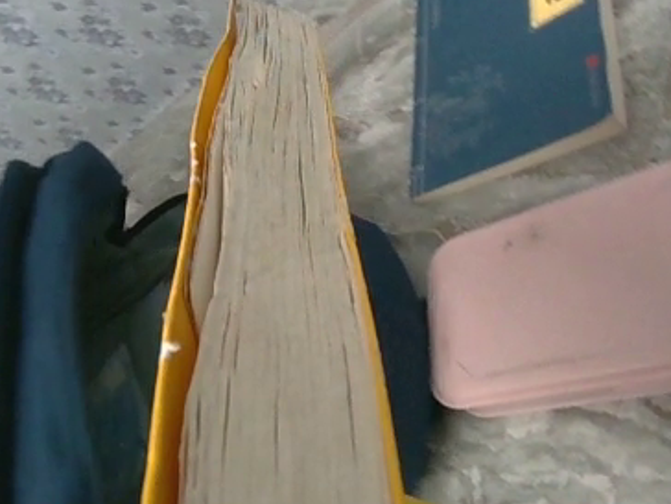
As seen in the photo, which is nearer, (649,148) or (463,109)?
(649,148)

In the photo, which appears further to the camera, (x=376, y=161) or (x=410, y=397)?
(x=376, y=161)

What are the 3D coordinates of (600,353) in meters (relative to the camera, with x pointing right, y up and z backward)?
(0.106, -0.041, -0.299)

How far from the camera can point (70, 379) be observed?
295 millimetres

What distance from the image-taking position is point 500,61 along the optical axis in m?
0.421

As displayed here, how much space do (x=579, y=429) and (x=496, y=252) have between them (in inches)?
3.47

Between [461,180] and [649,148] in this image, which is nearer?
[649,148]

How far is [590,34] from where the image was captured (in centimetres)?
37.9

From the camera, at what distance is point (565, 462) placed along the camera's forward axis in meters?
0.323

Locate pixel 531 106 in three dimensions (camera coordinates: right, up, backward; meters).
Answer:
(0.104, 0.078, -0.392)

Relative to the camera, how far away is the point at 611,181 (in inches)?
14.02

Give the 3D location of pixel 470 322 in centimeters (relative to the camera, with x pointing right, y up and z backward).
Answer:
(6.4, -3.3, -35.0)

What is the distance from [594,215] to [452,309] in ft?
0.261

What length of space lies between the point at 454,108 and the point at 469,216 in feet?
0.230

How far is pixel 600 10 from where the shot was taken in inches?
14.91

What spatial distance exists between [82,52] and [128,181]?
143mm

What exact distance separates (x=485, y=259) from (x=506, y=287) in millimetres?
20

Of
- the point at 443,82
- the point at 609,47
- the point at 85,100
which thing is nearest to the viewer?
the point at 609,47

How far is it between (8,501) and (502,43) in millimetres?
350

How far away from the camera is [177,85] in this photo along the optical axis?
2.539 ft

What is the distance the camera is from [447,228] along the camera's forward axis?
420 mm

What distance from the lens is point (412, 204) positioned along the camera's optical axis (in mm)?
447

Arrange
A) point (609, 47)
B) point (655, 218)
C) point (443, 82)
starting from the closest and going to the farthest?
point (655, 218), point (609, 47), point (443, 82)
